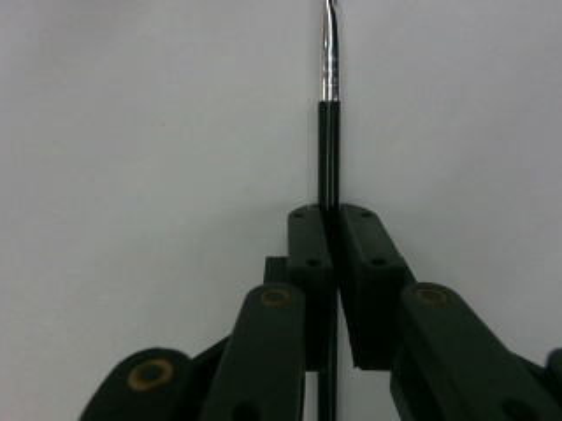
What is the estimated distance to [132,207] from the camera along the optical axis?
11.3 centimetres

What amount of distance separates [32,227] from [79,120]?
0.035 m

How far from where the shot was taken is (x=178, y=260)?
0.376 ft

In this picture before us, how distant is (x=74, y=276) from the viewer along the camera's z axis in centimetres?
11.6

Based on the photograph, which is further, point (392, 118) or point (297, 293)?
point (392, 118)

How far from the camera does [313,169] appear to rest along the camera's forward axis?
0.110 m

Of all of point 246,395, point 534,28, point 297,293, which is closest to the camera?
point 246,395

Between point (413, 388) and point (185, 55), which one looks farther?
point (185, 55)

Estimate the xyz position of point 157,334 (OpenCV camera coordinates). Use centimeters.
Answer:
(-3.7, 3.8, 11.7)

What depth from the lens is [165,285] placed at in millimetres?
116

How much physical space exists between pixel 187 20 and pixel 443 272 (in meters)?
0.104

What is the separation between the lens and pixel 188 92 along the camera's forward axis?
0.109m

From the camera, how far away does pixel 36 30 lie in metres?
0.109

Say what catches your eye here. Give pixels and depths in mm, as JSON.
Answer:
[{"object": "rod", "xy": [327, 132], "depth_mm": 108}]

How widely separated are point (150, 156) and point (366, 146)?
0.062 m

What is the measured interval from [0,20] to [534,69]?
0.493 ft

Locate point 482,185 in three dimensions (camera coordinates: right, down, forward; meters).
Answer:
(0.059, -0.007, 0.109)

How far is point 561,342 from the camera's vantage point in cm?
11.4
